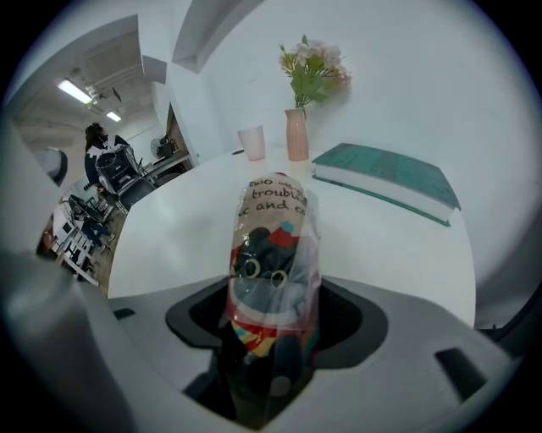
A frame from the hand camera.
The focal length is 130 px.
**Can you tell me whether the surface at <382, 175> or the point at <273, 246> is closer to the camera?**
The point at <273, 246>.

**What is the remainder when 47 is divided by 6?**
The remainder is 5.

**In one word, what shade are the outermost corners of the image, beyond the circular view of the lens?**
Black.

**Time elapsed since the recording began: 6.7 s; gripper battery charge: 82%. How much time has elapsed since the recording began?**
The time elapsed since the recording began is 6.7 s.

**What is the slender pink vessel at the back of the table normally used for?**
It is normally used for holding and displaying flowers.

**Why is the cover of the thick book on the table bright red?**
The cover is green, not red.

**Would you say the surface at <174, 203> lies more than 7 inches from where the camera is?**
Yes.

